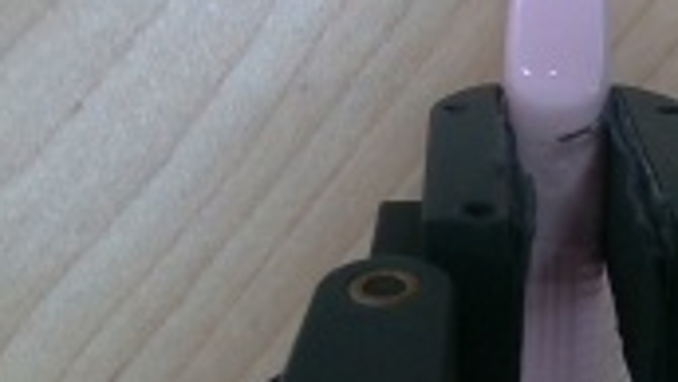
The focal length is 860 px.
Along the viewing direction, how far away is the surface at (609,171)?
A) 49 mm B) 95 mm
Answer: B)
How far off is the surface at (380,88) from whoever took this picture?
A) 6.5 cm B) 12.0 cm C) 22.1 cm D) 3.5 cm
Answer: B)
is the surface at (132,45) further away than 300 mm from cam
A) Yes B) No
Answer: B)
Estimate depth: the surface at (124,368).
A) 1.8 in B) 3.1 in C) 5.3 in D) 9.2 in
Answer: C)
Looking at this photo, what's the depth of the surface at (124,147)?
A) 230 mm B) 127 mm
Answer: B)
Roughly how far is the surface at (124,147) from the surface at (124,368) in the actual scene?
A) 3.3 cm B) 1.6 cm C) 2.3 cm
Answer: A)
